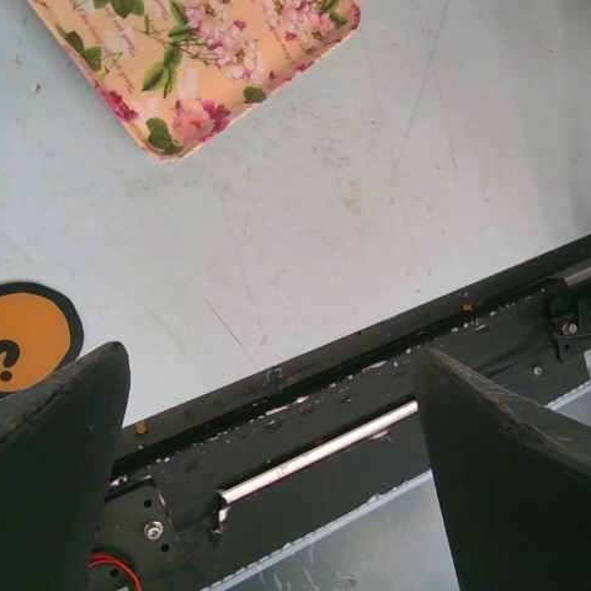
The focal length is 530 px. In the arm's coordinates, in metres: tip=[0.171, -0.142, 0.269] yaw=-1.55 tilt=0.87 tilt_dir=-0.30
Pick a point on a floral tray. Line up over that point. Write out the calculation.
Floral tray: pixel (182, 60)
Going straight down, the gripper lands at: (149, 298)
Gap right in the picture ≈ 0.026 m
Gap up in the picture ≈ 0.175 m
Picture right, in the arm's axes = (cos(yaw), sin(yaw)) = (cos(-1.55), sin(-1.55)) = (0.021, -1.000)
Picture up, in the arm's axes = (-sin(yaw), cos(yaw)) = (1.000, 0.021)
Move = gap right × picture right + gap up × picture up = 0.026 × (0.021, -1.000) + 0.175 × (1.000, 0.021) = (0.176, -0.022) m
Target = tip + move = (0.171, -0.142) + (0.176, -0.022) = (0.347, -0.164) m
Length of the move = √(0.176² + (-0.022)²) = 0.177 m
Lined up to begin with (within 0.02 m)? 0.177 ≥ 0.02, so no
